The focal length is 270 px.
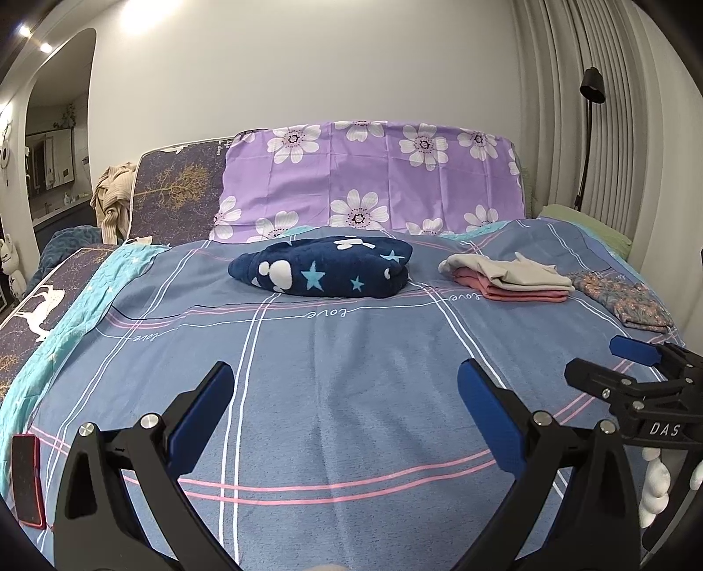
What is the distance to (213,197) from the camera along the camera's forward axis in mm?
1062

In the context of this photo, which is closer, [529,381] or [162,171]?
[529,381]

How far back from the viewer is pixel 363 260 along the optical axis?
1.669 feet

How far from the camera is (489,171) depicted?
3.739 ft

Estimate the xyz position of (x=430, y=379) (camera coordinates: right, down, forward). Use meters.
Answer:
(0.097, 0.107, 0.293)

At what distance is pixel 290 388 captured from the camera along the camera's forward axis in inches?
11.33

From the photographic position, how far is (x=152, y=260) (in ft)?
2.074

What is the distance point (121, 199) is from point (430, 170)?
5.005 ft

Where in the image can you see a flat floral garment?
[623, 299]

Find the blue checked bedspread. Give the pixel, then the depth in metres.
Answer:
(352,352), 0.339 metres

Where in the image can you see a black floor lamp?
(588, 132)

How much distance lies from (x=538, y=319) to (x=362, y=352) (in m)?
0.313

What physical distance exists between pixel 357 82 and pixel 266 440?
1.453 meters

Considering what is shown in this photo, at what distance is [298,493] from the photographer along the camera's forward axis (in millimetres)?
173

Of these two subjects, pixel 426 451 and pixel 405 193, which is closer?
pixel 426 451

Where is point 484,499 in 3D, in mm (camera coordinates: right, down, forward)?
(115, 178, 153)

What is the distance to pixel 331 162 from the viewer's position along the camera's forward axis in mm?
1090

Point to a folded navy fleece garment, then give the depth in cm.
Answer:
[325,270], 51.7 cm

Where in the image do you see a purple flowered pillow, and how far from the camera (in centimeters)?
[373, 176], 110.6 centimeters

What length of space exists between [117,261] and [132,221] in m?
0.608

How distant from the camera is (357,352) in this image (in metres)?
0.339

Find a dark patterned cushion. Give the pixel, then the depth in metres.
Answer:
(176, 189), 1.038 metres

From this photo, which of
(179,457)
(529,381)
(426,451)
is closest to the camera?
(179,457)
